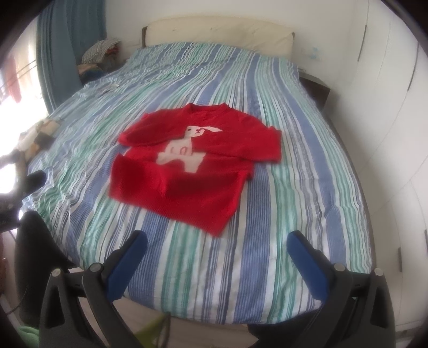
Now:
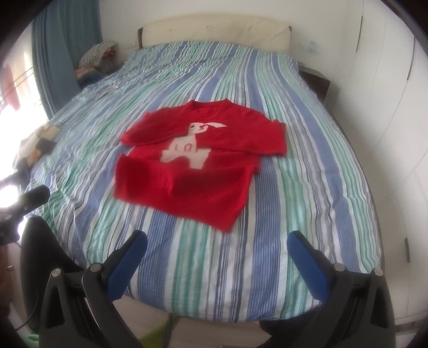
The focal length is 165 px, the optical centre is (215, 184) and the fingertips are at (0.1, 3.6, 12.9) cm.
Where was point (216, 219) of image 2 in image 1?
[207, 223]
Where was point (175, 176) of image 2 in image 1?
[169, 178]
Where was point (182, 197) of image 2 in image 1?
[175, 200]
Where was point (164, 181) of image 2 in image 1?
[158, 183]
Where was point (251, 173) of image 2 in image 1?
[244, 179]
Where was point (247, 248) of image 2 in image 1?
[236, 252]
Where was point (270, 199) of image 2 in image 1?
[261, 205]
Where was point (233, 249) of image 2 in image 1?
[222, 253]
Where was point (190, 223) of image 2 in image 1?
[182, 225]
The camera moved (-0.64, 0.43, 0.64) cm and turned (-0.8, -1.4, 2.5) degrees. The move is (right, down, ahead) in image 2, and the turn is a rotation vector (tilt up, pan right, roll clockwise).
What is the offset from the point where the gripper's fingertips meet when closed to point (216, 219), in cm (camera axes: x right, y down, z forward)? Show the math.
Match in image 1: (207, 223)
Lens distortion: small
Without the rotation = (207, 223) rotated by (0.8, 1.4, -2.5) degrees = (213, 221)
Shift in x = 213 − 216 = -3 px, too small to triangulate
Estimated depth ≈ 29.2 cm
Right of the camera ≈ 0.2 cm
Down from the camera ≈ 6.4 cm
From the fingertips = (right, down, depth) − fingertips = (0.2, 6.4, 29.2) − (0.1, 3.6, 12.9) = (0.1, 2.8, 16.3) cm
Would the fingertips close on that exact spot? no
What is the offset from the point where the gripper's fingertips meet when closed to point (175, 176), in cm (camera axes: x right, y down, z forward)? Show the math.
Match in image 1: (169, 178)
Lens distortion: small
Without the rotation = (169, 178) rotated by (0.8, 1.4, -2.5) degrees = (173, 178)
Shift in x = 173 − 175 = -2 px, too small to triangulate
Estimated depth ≈ 31.8 cm
Right of the camera ≈ -7.9 cm
Down from the camera ≈ -1.7 cm
From the fingertips = (right, down, depth) − fingertips = (-7.9, -1.7, 31.8) − (0.1, 3.6, 12.9) = (-8.0, -5.3, 18.9) cm
Would the fingertips close on that exact spot? no
